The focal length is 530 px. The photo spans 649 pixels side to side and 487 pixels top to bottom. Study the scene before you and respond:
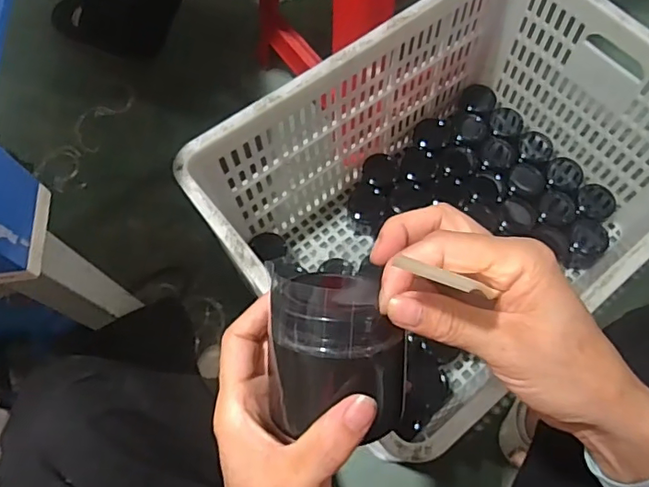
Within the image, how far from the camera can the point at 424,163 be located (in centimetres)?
93.2

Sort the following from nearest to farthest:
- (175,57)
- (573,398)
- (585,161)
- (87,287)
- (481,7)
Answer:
(573,398) → (87,287) → (481,7) → (585,161) → (175,57)

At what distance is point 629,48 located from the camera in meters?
0.663

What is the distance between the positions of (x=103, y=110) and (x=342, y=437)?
976 mm

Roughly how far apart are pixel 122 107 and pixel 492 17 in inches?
28.05

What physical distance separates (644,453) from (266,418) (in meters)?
0.170

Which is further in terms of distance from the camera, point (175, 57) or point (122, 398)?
point (175, 57)

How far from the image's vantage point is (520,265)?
0.226 meters

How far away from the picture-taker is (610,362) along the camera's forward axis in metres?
0.215

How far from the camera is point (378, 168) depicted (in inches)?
36.38

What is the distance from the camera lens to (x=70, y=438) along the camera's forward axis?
0.413 metres

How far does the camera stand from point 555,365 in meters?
0.214

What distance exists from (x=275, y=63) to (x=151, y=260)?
1.453ft

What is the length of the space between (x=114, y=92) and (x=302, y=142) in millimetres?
518

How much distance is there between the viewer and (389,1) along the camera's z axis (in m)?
0.691

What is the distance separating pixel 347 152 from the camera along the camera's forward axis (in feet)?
2.823

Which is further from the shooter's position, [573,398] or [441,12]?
[441,12]

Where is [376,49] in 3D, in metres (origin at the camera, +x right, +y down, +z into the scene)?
(0.068, -0.257, 0.670)

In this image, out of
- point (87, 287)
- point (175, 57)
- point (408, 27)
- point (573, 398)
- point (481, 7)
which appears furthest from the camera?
point (175, 57)

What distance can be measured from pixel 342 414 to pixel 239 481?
0.063m

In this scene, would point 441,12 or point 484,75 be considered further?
point 484,75

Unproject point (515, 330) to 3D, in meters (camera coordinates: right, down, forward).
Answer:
(0.079, 0.035, 0.219)

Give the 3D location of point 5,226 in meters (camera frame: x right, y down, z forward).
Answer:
(-0.213, -0.013, 0.366)
